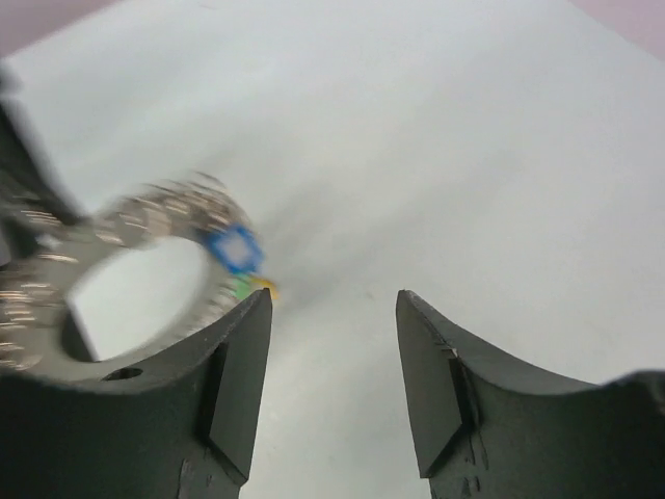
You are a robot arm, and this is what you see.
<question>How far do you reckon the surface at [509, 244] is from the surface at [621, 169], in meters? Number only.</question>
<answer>0.155</answer>
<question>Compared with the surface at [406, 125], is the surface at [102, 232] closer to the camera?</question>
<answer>Yes.</answer>
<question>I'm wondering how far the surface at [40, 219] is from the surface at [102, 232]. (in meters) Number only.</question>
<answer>0.023</answer>
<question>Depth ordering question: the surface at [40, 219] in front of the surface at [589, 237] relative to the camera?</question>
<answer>Yes.</answer>
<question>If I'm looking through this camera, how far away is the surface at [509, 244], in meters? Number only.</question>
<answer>0.402</answer>
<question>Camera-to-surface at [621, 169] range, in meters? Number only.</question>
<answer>0.425</answer>
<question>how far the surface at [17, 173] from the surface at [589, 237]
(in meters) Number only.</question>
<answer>0.446</answer>
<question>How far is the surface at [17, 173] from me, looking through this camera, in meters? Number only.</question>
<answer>0.154</answer>
